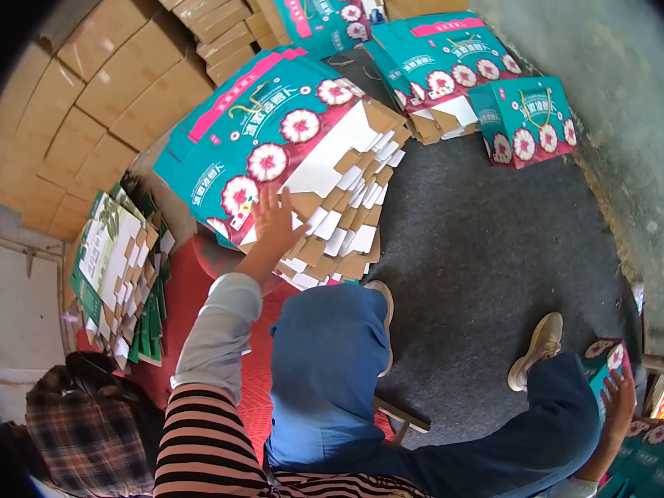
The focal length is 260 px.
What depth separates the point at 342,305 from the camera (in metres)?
0.240

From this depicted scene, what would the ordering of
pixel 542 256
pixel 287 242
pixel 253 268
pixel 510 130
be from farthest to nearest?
1. pixel 542 256
2. pixel 510 130
3. pixel 287 242
4. pixel 253 268

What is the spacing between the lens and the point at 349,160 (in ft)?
1.807

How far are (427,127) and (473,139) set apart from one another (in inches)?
7.42

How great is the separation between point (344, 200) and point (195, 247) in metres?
0.493

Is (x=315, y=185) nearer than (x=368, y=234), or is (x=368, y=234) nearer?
(x=315, y=185)

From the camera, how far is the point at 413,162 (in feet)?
2.381

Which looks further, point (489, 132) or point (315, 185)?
point (489, 132)

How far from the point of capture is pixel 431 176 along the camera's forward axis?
71.0 cm

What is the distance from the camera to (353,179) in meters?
0.575

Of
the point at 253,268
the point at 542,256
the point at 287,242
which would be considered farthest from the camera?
the point at 542,256

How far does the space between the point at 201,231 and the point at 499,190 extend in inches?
39.90

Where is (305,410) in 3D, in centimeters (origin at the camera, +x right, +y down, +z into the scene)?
(-3.2, 16.8, 22.8)

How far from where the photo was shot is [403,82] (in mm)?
662

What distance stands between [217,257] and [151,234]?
24.8 centimetres

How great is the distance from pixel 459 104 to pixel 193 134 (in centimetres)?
74.4

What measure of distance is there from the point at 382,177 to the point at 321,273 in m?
0.289

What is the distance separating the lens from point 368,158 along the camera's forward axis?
578 mm

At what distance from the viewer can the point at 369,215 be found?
635 millimetres

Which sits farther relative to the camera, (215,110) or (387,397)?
(387,397)

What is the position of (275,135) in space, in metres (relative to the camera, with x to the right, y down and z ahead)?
(-0.135, -0.262, 0.541)

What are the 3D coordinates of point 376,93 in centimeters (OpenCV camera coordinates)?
(15.3, -58.5, 82.2)

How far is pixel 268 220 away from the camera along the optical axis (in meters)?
0.452
